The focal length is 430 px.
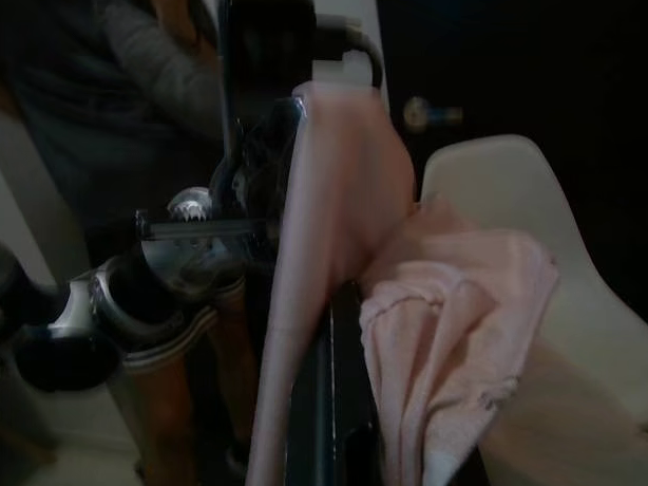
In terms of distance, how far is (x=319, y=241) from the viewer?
8.8 centimetres

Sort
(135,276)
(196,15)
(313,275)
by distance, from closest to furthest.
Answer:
(313,275) → (135,276) → (196,15)

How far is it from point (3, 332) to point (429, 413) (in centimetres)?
30.7

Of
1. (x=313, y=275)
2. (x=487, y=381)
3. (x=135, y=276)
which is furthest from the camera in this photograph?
(x=135, y=276)

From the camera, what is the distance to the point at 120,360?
30.6cm

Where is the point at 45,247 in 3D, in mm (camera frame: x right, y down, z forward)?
(-601, 10, 921)

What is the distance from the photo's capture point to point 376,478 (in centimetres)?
6.1

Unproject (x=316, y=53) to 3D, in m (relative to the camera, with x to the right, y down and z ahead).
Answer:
(-0.004, -0.085, 0.191)

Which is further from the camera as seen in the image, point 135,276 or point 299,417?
point 135,276

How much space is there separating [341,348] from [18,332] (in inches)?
11.40

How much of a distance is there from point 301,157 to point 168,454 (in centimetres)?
99.2

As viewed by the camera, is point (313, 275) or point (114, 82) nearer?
point (313, 275)

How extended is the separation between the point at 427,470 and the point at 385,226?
72 mm

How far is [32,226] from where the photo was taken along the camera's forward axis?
91.4 centimetres

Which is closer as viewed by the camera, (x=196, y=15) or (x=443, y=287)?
(x=443, y=287)

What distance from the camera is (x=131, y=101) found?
0.874 metres

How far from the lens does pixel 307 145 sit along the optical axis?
0.088 m

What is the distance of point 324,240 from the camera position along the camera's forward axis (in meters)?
0.092

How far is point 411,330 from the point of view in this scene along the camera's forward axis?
77 mm

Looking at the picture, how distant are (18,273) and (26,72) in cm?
81.4

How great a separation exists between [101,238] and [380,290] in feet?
3.116

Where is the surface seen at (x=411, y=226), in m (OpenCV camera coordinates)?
(0.022, -0.004, 0.110)

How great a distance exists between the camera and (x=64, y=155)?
892mm
